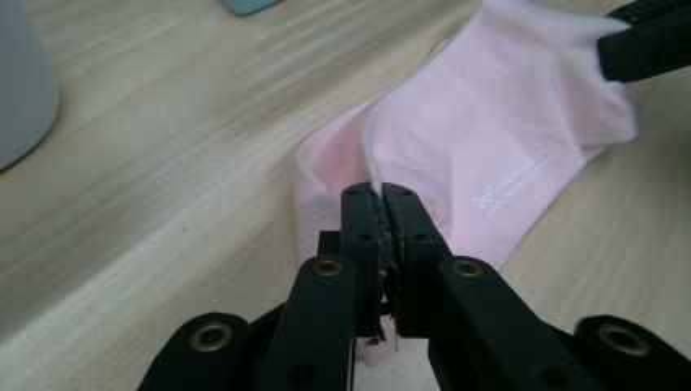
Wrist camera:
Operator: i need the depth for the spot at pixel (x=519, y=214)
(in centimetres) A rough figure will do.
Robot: About 15 centimetres.
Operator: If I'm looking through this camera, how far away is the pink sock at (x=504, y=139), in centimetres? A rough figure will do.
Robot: About 16 centimetres.
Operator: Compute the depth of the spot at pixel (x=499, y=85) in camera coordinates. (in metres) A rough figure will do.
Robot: About 0.16 metres.
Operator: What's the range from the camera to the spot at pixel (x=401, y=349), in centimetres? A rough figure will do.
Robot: About 12 centimetres.
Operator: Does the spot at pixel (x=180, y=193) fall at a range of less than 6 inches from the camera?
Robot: Yes.
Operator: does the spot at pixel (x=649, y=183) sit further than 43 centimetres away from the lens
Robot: No.
